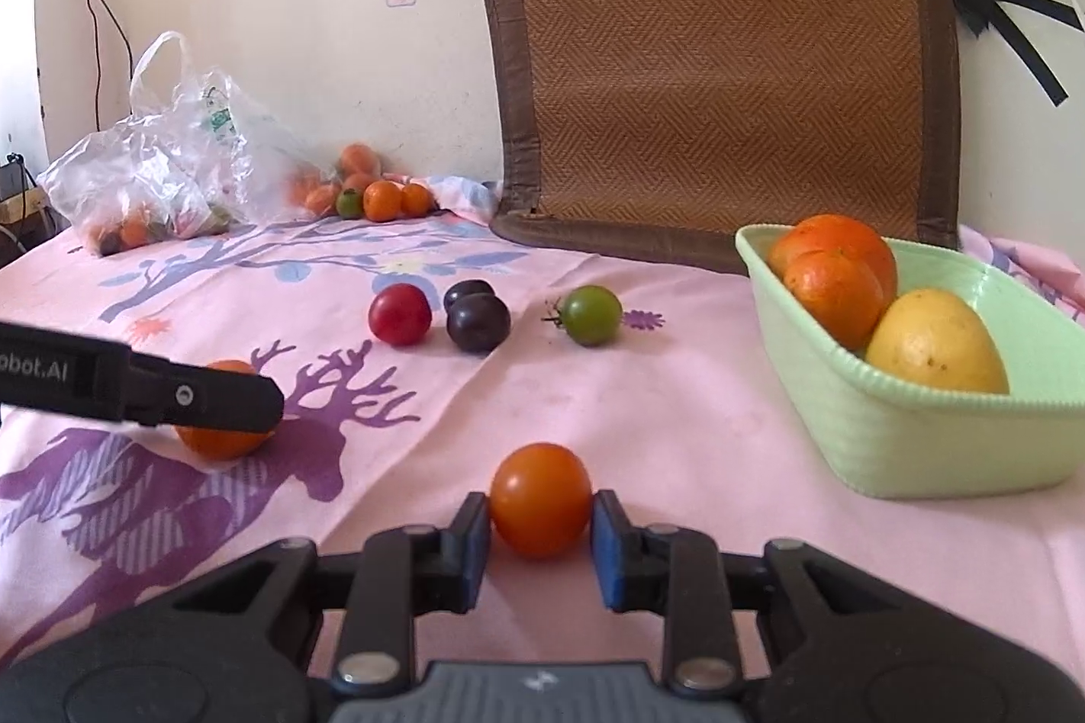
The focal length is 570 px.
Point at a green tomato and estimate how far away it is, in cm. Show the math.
Pixel: (588, 313)
Endpoints: (573, 291), (612, 340)
Size in the image = √((612 − 573)² + (340 − 291)²) = 63 px
Actual size ≈ 2.9 cm
Distance = focal length × actual size ÷ size in the image = 570 × 2.9 ÷ 63 = 26.2 cm
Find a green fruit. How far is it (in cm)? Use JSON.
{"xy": [351, 200], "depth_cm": 48.8}
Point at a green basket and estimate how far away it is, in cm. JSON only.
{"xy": [893, 437], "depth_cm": 14.9}
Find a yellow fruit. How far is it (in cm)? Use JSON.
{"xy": [932, 341], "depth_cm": 15.6}
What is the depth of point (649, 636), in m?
0.13
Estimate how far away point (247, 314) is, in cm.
30.5
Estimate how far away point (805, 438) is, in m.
0.20
